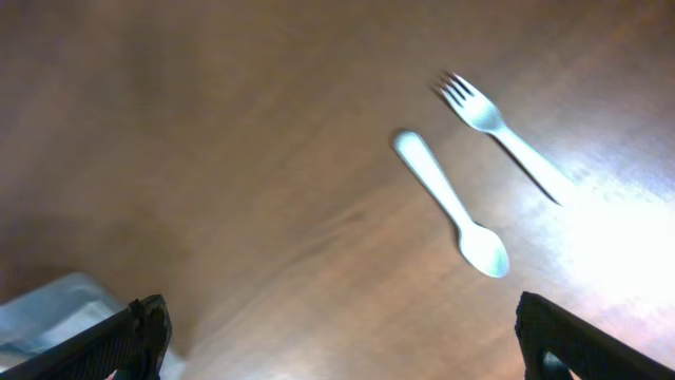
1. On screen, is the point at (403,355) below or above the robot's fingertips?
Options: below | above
below
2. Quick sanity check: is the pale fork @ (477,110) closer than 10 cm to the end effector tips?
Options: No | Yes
No
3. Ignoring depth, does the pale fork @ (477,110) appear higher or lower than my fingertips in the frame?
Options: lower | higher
higher
